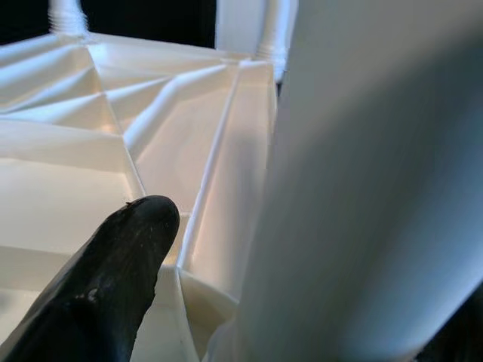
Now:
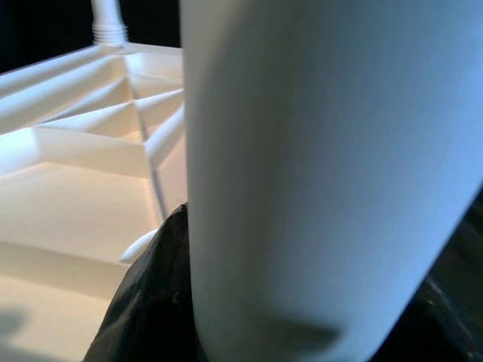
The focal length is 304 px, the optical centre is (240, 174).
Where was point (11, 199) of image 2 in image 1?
out of view
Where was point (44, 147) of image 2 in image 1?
[4, 141]
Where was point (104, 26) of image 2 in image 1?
[61, 12]
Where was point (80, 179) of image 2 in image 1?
[49, 176]
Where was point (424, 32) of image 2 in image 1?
out of view
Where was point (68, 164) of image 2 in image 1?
[34, 160]
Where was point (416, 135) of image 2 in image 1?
out of view
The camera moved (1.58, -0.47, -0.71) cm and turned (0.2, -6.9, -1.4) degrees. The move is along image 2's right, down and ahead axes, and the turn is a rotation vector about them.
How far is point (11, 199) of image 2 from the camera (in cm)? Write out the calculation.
Same point in image 1: out of view, so can't triangulate
Depth ≈ 20.7 cm
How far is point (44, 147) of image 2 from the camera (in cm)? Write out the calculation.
Same point in image 1: (4, 141)
Lens distortion: small
Without the rotation = (4, 141) rotated by (-0.2, 6.9, 1.4) degrees = (59, 140)
Disparity in x = 59 - 44 = 15 px
Pixels from centre = 59 - 240 = -181 px
Depth = (focal length * move right - pixels from centre * move ahead) / disparity = (304 * 1.58 - (-181) * (-0.71)) / 15 = (480.32 - 128.51) / 15 = 351.81 / 15 = 23.5 cm
